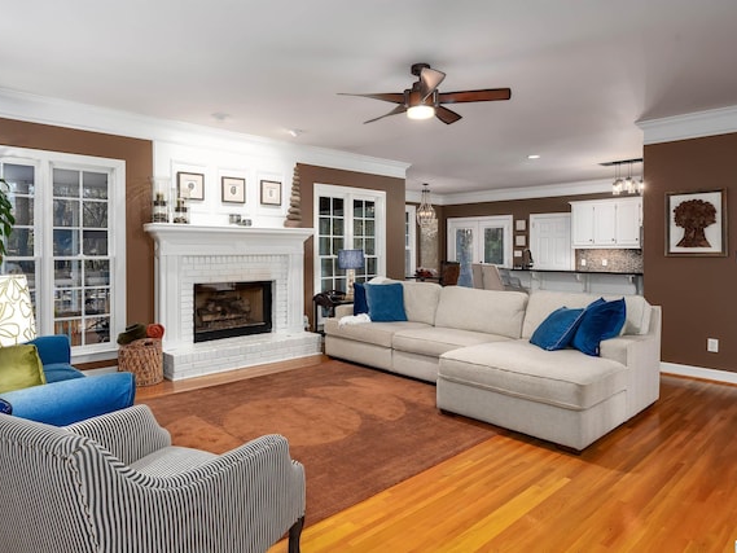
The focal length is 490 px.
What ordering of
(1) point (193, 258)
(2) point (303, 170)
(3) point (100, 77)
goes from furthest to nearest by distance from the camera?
1. (2) point (303, 170)
2. (1) point (193, 258)
3. (3) point (100, 77)

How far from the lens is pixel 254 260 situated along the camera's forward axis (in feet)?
19.5

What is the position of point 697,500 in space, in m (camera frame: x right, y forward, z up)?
(1.69, 2.59, -1.15)

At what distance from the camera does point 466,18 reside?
293 centimetres

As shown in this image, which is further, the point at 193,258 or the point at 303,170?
the point at 303,170

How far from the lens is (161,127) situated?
5.14 m

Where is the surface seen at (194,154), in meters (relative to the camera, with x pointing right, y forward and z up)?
(-1.94, 5.45, 1.36)

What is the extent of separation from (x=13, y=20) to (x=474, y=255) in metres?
9.57

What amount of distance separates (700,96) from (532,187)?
571 cm

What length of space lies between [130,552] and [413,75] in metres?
3.56

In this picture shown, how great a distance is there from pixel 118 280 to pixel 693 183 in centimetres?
596

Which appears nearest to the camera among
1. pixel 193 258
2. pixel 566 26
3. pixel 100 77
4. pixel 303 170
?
pixel 566 26

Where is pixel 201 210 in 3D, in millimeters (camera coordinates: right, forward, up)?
(-1895, 5530, 749)

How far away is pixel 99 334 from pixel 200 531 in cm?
421

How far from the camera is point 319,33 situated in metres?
3.11

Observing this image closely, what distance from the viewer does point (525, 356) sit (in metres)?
3.56

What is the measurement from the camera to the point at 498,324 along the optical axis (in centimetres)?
468

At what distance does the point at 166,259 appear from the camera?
5109 millimetres

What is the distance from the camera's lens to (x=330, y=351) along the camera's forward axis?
581cm

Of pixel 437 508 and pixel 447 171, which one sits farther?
pixel 447 171

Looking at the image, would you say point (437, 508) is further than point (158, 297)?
No

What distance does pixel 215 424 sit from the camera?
3621mm

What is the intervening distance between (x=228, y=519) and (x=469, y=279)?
1006 cm
